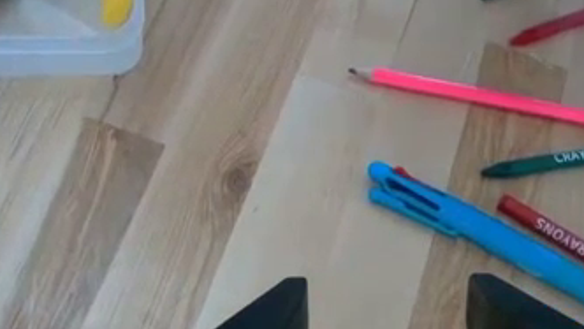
To approach the pink pencil seen at (512,104) from its side facing away from the gripper, should you come in from the right or left, in the camera's view?
right

Should someone who says the pink pencil seen at (512,104) appears right of the gripper in the wrist camera view be corrected?
no

